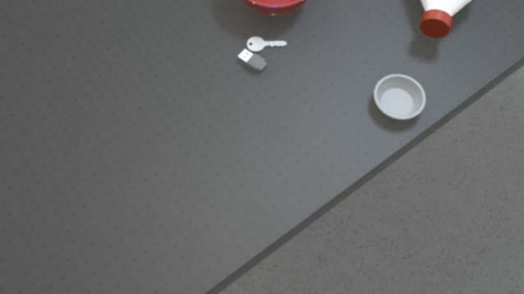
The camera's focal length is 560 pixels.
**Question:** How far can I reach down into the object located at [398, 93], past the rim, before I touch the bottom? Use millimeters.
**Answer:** About 13 mm

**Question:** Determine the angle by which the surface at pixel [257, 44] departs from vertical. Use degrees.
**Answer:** About 90°

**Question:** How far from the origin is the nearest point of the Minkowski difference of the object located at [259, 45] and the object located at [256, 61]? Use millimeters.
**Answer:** About 3 mm

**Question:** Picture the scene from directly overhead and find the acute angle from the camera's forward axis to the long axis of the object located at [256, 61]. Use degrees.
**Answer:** About 53°

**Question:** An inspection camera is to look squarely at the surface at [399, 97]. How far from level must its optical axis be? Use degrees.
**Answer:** About 90°

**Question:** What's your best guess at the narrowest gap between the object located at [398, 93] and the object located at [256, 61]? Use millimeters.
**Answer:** About 113 mm

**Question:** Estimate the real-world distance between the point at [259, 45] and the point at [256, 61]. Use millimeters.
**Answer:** About 25 mm

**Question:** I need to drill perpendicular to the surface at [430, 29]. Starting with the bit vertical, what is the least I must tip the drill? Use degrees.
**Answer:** About 90°

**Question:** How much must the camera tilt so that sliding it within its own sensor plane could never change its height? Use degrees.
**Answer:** About 24°

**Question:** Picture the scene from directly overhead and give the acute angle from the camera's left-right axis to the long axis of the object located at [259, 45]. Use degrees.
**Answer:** About 11°

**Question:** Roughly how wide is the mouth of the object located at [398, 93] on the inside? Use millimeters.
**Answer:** About 46 mm

